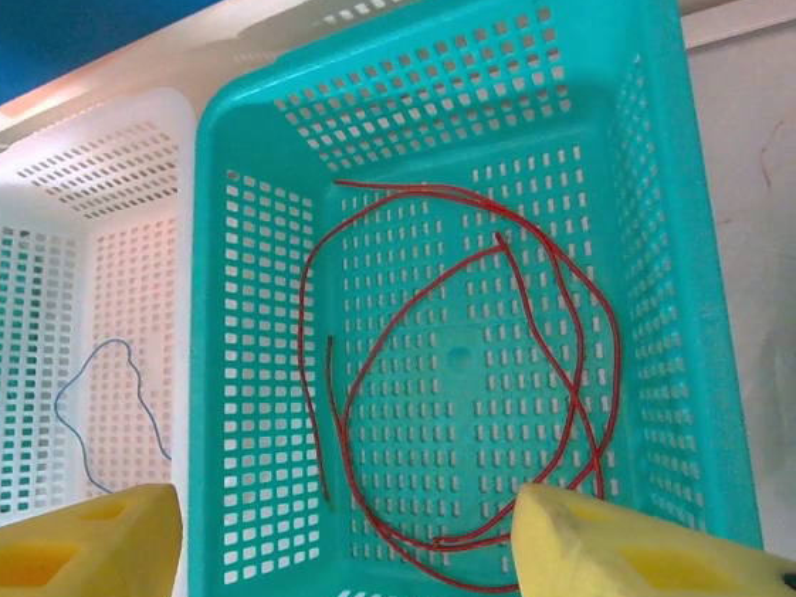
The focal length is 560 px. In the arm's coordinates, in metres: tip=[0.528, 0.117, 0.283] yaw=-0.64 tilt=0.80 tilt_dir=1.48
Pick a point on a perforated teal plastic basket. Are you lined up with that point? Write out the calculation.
Perforated teal plastic basket: pixel (532, 91)
Where the gripper would land if lowered straight down: (555, 448)
Error right in the picture: about 0.004 m
Error up in the picture: about 0.202 m
Picture right, in the arm's axes = (cos(yaw), sin(yaw)) = (cos(-0.64), sin(-0.64)) = (0.802, -0.597)
Picture up, in the arm's axes = (-sin(yaw), cos(yaw)) = (0.597, 0.802)
Move = error right * picture right + error up * picture up = 0.004 * (0.802, -0.597) + 0.202 * (0.597, 0.802) = (0.124, 0.160) m
Goal = tip + move = (0.528, 0.117) + (0.124, 0.160) = (0.652, 0.277) m
Length of the move = sqrt(0.124^2 + 0.160^2) = 0.202 m
Lined up (within 0.02 m)? 0.202 >= 0.02, so no
